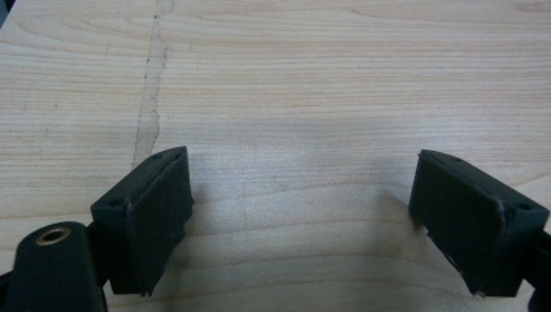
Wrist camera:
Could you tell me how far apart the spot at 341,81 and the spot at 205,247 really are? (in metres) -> 0.092 m
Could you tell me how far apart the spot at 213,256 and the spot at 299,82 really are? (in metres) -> 0.082 m
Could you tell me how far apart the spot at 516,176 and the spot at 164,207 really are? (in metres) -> 0.127 m
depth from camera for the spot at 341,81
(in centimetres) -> 13.0 cm
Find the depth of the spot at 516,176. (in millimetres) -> 107 mm
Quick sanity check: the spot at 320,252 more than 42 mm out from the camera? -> yes
